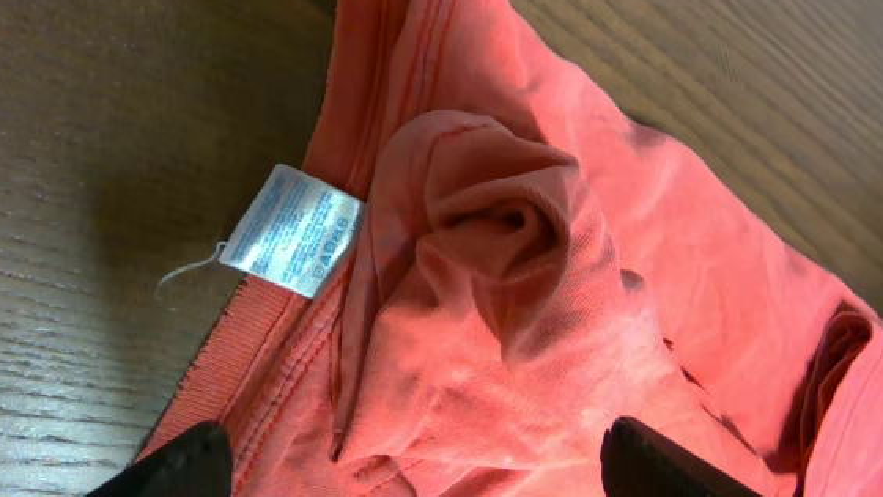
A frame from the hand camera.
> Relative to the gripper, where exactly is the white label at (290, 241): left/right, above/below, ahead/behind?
Left: 3.5 cm; up: 1.6 cm; forward: 5.9 cm
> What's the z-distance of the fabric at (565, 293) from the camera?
13.9 cm
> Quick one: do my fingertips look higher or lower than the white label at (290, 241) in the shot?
Lower
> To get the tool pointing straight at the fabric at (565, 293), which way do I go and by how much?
Right: 4.1 cm; up: 0.5 cm
